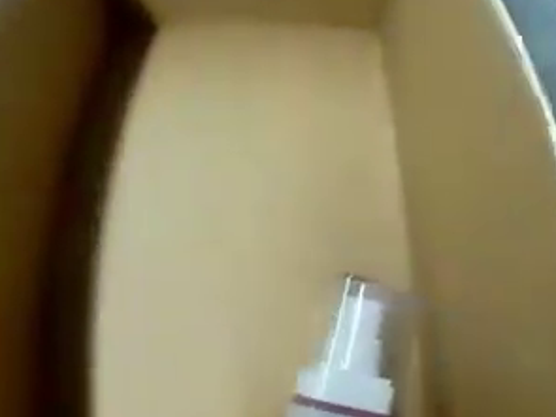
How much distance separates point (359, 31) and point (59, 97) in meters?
0.15

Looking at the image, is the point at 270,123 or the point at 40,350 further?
the point at 270,123

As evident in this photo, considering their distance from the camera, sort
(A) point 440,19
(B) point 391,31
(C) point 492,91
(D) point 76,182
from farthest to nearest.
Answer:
(B) point 391,31
(D) point 76,182
(A) point 440,19
(C) point 492,91

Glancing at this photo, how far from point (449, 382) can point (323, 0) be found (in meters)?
0.18

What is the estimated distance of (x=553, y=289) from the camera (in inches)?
2.55

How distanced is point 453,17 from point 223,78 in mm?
110

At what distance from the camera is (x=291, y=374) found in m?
0.13

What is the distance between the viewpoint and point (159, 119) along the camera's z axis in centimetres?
17.3

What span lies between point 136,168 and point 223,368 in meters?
0.09

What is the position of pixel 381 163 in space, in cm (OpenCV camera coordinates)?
(4.4, -2.0, 16.9)

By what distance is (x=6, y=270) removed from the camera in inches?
4.41

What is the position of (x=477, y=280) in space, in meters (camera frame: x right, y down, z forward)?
(0.054, 0.018, 0.096)

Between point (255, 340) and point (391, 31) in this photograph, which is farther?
point (391, 31)

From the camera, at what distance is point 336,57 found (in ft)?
0.64

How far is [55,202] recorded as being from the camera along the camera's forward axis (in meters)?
0.15

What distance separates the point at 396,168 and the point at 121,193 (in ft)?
0.38

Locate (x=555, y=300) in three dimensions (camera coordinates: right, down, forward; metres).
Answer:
(0.055, 0.017, 0.064)

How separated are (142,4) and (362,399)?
20.6 centimetres

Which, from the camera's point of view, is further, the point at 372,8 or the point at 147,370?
the point at 372,8

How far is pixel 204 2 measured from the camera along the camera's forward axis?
0.19 metres

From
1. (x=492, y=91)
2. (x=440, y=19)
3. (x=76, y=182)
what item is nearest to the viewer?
(x=492, y=91)

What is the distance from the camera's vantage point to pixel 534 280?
7.1 cm

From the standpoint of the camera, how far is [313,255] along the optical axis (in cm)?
14.8
